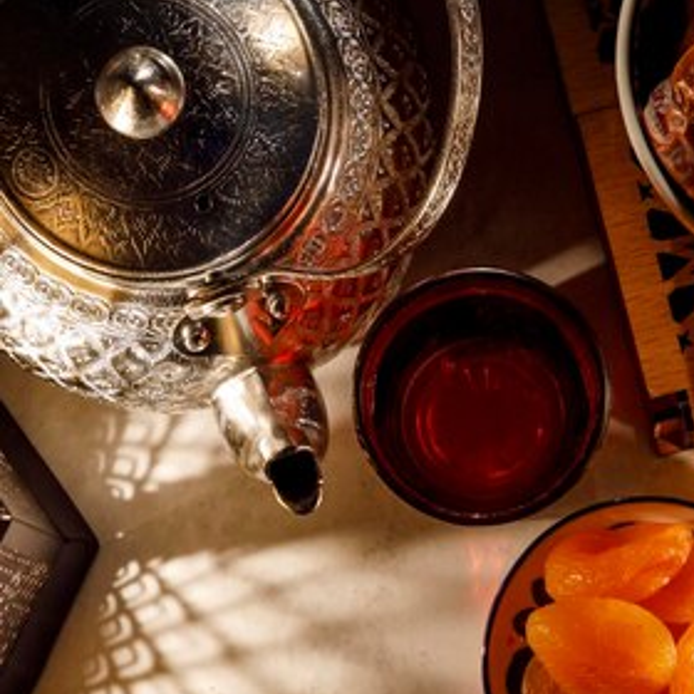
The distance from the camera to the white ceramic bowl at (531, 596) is 554 mm.
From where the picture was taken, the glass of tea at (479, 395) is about 563 mm away.
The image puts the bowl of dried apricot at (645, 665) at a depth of 525 mm.
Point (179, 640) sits 587 mm from the camera.
